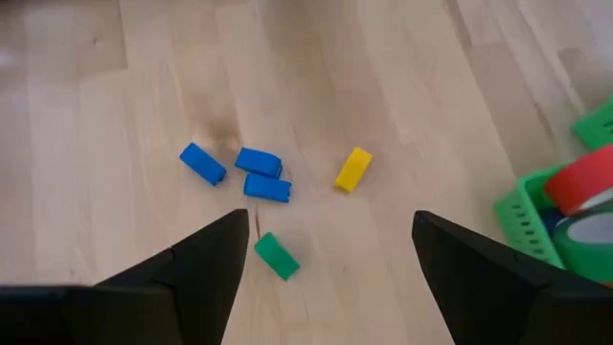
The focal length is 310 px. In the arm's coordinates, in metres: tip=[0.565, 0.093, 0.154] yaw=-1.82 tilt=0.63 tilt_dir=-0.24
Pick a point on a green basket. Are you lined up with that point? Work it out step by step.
Green basket: pixel (518, 207)
Spot straight below the gripper: (319, 246)
Error right in the image ~ 0.158 m
Error up in the image ~ 0.030 m
Image right, in the arm's axes = (cos(yaw), sin(yaw)) = (cos(-1.82), sin(-1.82)) = (-0.247, -0.969)
Image up, in the arm's axes = (-sin(yaw), cos(yaw)) = (0.969, -0.247)
Move = error right * image right + error up * image up = 0.158 * (-0.247, -0.969) + 0.030 * (0.969, -0.247) = (-0.010, -0.161) m
Goal = tip + move = (0.565, 0.093) + (-0.010, -0.161) = (0.555, -0.068) m
Distance to move = sqrt((-0.010)**2 + (-0.161)**2) = 0.161 m
Lined up (within 0.02 m)? 0.161 >= 0.02, so no
